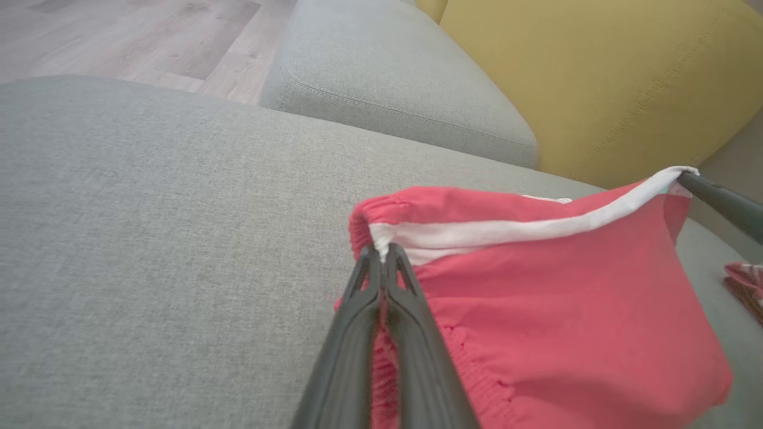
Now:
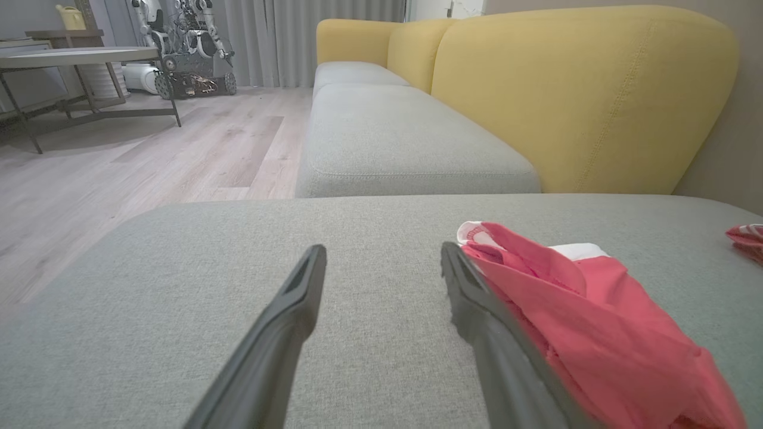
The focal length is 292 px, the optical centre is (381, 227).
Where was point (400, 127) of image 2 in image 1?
[404, 51]
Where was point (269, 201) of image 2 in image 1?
[220, 101]
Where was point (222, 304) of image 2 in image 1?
[112, 250]
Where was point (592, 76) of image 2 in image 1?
[635, 54]
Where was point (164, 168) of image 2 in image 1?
[97, 32]
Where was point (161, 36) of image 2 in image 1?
out of view
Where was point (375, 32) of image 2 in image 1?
out of view
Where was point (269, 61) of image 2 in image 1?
out of view
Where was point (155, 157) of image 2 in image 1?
[89, 15]
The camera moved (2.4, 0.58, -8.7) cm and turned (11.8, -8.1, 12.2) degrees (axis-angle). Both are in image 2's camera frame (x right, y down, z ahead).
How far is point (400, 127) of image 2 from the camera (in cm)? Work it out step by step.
In image 1: (404, 51)
Lens distortion: small
With the camera's turn undone = (404, 51) rotated by (-11.8, 8.1, -12.2) degrees = (413, 118)
Parallax in x = 413 - 400 = 13 px
Pixels from centre = 413 - 381 = 32 px
Depth = (focal length * move right - pixels from centre * move ahead) / parallax = (292 * 2.4 - 32 * (-8.7)) / 13 = (700.8 - (-278.4)) / 13 = 979.2 / 13 = 75.3 cm
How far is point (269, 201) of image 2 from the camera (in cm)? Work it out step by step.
In image 1: (220, 101)
Lens distortion: small
With the camera's turn undone = (220, 101) rotated by (-11.8, 8.1, -12.2) degrees = (263, 201)
Parallax in x = 263 - 269 = -6 px, too small to triangulate
Estimated depth: about 42.7 cm
